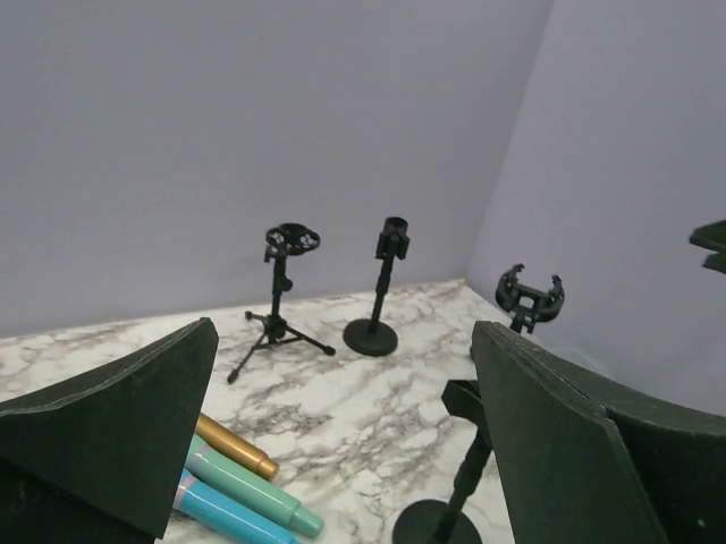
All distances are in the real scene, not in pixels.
- distance from the spot at pixel (469, 90) to the spot at pixel (151, 230)?
- I'd say 0.694 m.
- distance from the spot at pixel (379, 35) to the spot at pixel (663, 288)?
- I'd say 0.696 m.
- distance from the spot at pixel (34, 44) to the spot at pixel (335, 355)?
- I'd say 0.628 m.
- Compute the depth of the spot at pixel (663, 288) in camera coordinates.
- Close to 0.818 m.
- How far off is the spot at pixel (285, 169) from whoever took this picture?
- I'd say 0.818 m.
- What's the distance from my viewpoint to the spot at pixel (151, 230)?
- Estimated at 0.746 m.
